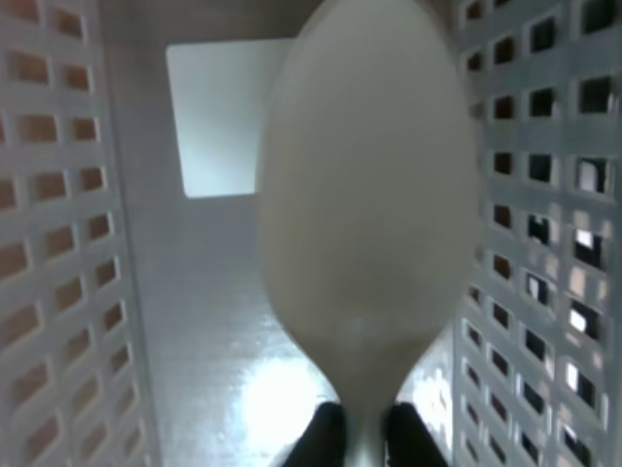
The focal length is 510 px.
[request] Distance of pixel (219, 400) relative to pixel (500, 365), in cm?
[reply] Just about 9.6cm.
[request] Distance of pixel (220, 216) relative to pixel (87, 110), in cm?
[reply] Just about 4.7cm.
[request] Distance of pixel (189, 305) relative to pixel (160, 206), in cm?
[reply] Just about 3.3cm.
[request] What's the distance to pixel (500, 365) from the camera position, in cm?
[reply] Approximately 13.4cm.
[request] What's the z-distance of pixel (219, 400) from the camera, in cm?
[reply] Around 17.7cm.
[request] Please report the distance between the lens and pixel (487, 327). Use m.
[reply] I'd say 0.141m.
